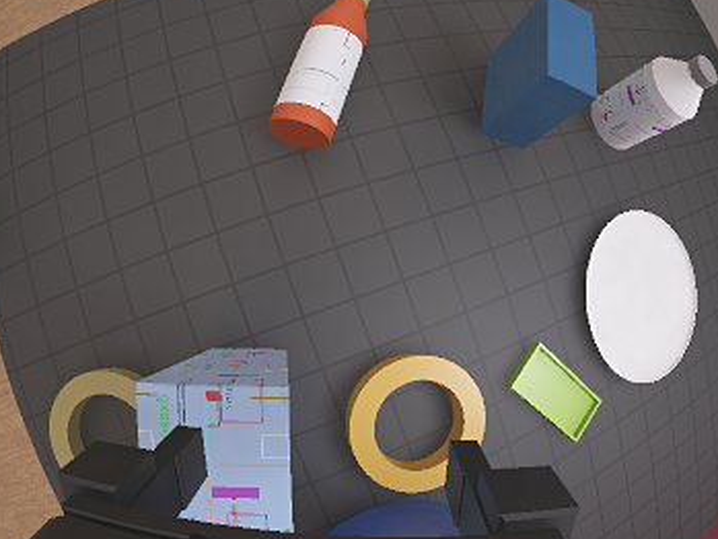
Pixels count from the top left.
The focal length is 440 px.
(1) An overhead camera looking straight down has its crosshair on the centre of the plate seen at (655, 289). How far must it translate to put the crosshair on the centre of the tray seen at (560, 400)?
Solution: 6.1 inches
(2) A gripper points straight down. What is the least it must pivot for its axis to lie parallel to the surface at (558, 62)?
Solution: 88°
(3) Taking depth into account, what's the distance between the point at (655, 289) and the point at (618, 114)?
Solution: 7.7 inches
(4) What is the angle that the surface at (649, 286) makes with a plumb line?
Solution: 90°
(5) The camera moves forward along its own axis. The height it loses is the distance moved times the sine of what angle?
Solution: 78°
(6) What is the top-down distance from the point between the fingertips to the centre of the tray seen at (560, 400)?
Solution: 9.5 inches
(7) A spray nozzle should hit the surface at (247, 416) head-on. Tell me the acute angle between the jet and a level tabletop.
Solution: 90°
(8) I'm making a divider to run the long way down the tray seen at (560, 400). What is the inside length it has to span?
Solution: 3.7 inches
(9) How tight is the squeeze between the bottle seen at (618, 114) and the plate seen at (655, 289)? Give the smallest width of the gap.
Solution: 2.9 inches
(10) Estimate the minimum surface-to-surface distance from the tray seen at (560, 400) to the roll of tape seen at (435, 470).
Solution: 1.4 inches
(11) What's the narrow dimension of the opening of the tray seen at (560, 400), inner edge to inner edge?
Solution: 1.7 inches
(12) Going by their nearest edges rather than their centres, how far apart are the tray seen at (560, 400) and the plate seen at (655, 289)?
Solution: 1.3 inches
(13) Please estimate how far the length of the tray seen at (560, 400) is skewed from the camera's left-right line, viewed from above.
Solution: 38°
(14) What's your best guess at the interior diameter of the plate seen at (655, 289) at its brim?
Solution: 7.2 inches
